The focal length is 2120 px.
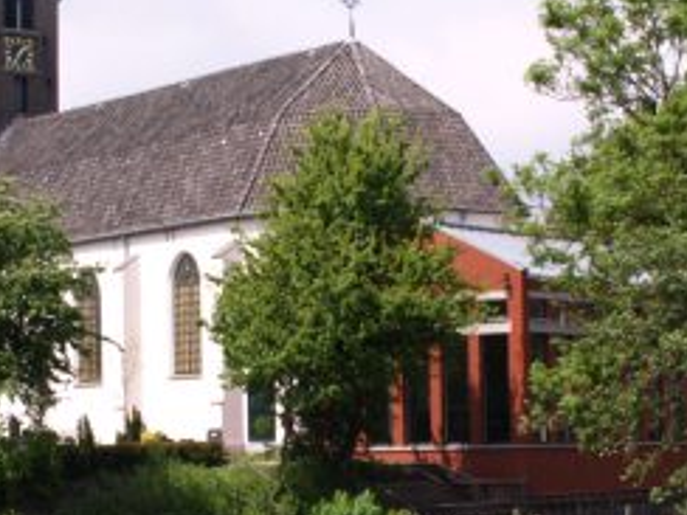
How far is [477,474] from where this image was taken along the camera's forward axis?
5177 centimetres

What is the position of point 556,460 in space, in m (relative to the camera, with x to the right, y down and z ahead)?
(5.17, 4.92, 51.94)

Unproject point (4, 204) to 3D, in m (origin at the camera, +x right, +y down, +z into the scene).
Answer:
(-7.86, -1.24, 49.16)

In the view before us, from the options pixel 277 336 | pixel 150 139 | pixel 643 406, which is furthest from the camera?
pixel 150 139

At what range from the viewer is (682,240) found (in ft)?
107

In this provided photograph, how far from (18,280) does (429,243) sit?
9558 mm

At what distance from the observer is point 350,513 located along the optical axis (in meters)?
26.4

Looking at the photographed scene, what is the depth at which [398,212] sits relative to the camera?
48667mm

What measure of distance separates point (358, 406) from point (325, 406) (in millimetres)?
916

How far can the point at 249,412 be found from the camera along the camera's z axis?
57978mm

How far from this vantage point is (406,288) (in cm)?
4725

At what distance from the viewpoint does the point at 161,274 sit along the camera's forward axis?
208 ft

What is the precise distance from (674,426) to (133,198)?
33562 mm

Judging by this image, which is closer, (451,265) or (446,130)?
(451,265)

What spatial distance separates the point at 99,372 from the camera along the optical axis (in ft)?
215

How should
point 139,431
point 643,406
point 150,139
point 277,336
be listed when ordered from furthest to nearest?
point 150,139 > point 139,431 > point 277,336 > point 643,406

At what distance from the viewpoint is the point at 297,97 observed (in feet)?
204

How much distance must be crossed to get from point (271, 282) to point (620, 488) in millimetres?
10668

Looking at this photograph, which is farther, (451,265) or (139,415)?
(139,415)

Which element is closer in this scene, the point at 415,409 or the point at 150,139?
the point at 415,409

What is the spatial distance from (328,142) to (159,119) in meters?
20.9

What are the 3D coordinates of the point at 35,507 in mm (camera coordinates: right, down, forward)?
(-6784, 5502, 47061)

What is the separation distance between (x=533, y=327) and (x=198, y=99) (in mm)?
19593
